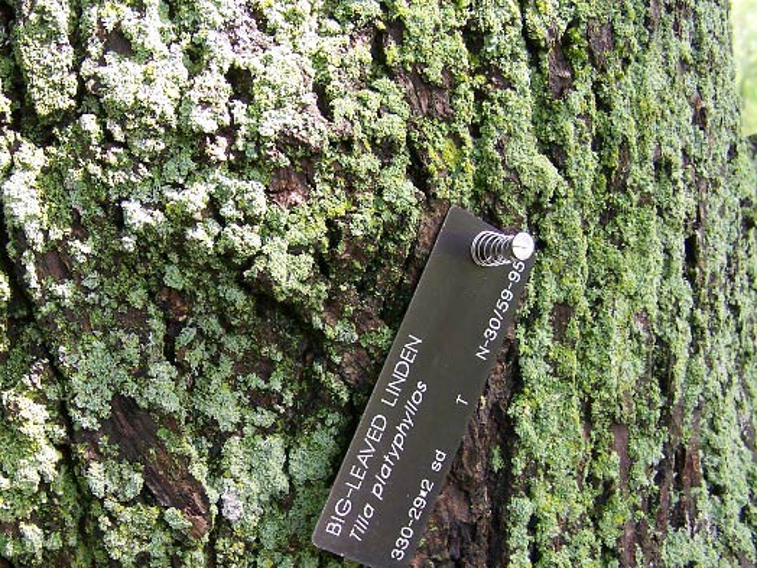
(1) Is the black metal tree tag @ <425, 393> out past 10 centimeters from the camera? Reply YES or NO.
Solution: YES
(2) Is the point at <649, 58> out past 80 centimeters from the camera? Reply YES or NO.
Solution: NO
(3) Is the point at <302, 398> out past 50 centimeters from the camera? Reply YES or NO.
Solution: NO
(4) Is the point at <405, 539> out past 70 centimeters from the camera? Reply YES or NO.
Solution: NO
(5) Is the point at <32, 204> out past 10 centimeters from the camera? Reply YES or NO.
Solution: YES
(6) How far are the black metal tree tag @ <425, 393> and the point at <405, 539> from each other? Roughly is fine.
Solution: 0.04 meters
